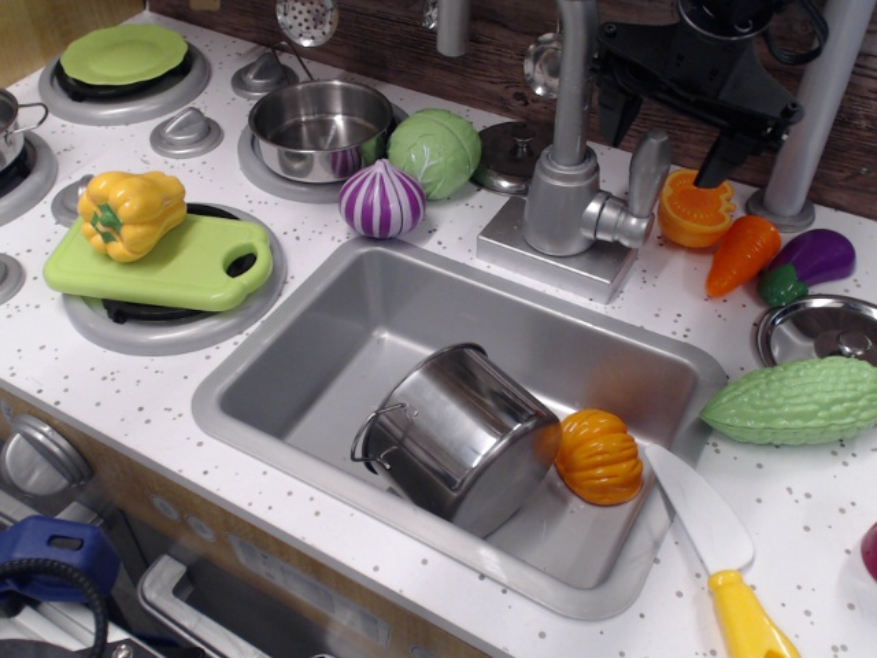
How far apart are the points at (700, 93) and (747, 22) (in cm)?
4.6
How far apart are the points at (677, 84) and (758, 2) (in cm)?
5.9
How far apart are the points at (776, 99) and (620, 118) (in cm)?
8.7
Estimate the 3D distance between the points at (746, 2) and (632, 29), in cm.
7.8
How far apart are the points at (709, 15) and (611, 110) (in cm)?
8.6
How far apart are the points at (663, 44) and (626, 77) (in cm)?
2.4
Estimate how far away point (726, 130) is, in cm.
41.5
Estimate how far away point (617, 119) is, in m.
0.445
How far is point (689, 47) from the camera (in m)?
0.372
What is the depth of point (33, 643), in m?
0.259
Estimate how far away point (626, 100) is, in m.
0.443
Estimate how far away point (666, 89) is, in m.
0.414
